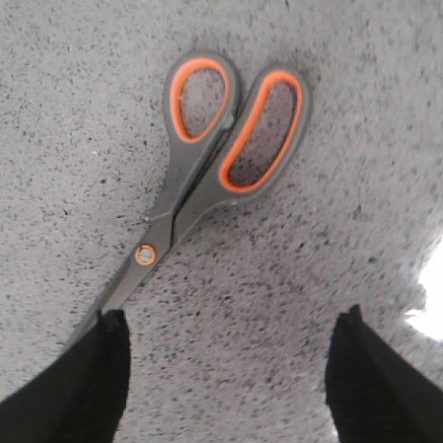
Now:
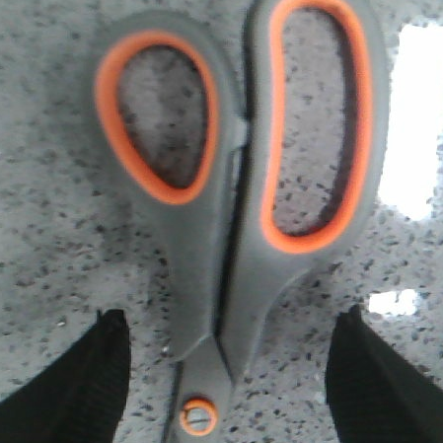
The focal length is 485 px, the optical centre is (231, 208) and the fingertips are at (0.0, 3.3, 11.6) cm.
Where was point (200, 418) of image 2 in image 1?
[146, 255]
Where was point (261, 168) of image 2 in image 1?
[231, 142]
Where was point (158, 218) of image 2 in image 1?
[174, 145]
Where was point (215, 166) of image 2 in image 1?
[211, 131]
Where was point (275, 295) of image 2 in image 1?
[211, 207]
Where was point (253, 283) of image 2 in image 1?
[203, 195]
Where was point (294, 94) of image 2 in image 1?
[264, 119]
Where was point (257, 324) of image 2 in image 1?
[195, 217]
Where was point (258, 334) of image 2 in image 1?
[193, 223]
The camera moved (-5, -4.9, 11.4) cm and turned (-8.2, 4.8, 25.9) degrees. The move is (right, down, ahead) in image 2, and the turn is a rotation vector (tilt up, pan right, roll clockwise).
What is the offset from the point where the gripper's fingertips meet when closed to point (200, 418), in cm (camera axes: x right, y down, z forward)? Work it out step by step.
Match in image 1: (146, 255)
Lens distortion: small
Without the rotation = (146, 255) rotated by (8.2, -4.8, -25.9) degrees = (120, 230)
Parallax in y = 230 - 418 = -188 px
Pixels from centre = 230 - 208 = 22 px
Depth = (focal length * move down - pixels from centre * move ahead) / parallax = (485 * (-4.9) - 22 * 11.4) / (-188) = (-2376.5 - 250.8) / (-188) = -2627.3 / (-188) = 14.0 cm
Right of the camera = (x - centre x) * depth / focal length = (200 - 231) * 14.0 / 485 = -0.9 cm
Down from the camera = (y - centre y) * depth / focal length = (418 - 208) * 14.0 / 485 = 6.1 cm
From the fingertips = (right, down, depth) - fingertips = (-0.9, 6.1, 14.0) - (0.0, 3.3, 11.6) = (-0.9, 2.8, 2.4) cm
Would the fingertips close on that exact spot? no
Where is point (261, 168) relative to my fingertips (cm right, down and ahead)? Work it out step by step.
Match in image 1: (231, 142)
Lens distortion: small
Without the rotation = (231, 142) rotated by (8.2, -4.8, -25.9) degrees = (145, 87)
Parallax in x = 145 - 261 = -116 px
Pixels from centre = 145 - 231 = -86 px
Depth = (focal length * move right - pixels from centre * move ahead) / parallax = (485 * (-5) - (-86) * 11.4) / (-116) = (-2425 - (-980.4)) / (-116) = -1444.6 / (-116) = 12.5 cm
Right of the camera = (x - centre x) * depth / focal length = (261 - 231) * 12.5 / 485 = 0.8 cm
Down from the camera = (y - centre y) * depth / focal length = (168 - 208) * 12.5 / 485 = -1.0 cm
From the fingertips = (right, down, depth) - fingertips = (0.8, -1.0, 12.5) - (0.0, 3.3, 11.6) = (0.8, -4.3, 0.9) cm
Would the fingertips close on that exact spot? no
